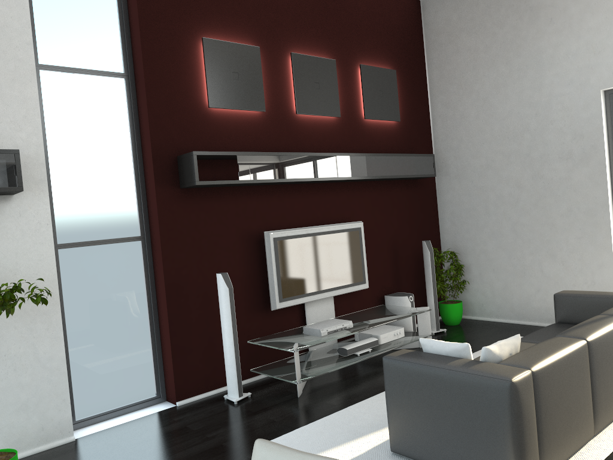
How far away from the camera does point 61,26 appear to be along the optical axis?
453 cm

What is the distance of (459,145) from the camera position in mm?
7223

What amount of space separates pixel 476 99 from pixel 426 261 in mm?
2253

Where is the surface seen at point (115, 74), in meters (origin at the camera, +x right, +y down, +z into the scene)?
(-1.73, -1.41, 4.82)

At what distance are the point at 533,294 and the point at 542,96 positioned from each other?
241 cm

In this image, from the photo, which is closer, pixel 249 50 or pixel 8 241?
pixel 8 241

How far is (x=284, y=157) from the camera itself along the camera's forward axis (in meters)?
5.41

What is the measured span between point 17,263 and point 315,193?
10.3ft

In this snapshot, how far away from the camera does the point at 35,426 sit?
409 centimetres

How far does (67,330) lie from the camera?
4468mm

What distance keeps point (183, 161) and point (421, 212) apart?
3.68 meters

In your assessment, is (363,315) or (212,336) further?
(363,315)

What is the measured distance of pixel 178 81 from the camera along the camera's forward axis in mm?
4992

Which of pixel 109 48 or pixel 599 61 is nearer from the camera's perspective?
pixel 109 48

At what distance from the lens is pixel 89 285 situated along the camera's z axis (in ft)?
15.1

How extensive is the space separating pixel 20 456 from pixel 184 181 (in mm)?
2539

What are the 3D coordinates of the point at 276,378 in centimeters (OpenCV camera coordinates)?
(-31, 151, 539)

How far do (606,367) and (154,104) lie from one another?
4.17 meters

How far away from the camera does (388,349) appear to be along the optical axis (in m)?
5.59

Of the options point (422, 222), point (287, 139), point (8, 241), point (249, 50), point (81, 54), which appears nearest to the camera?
point (8, 241)

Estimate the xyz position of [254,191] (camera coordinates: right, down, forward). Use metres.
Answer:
(-0.54, -0.40, 5.51)

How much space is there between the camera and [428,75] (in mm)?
7503

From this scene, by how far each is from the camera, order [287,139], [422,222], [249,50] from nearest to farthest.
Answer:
1. [249,50]
2. [287,139]
3. [422,222]
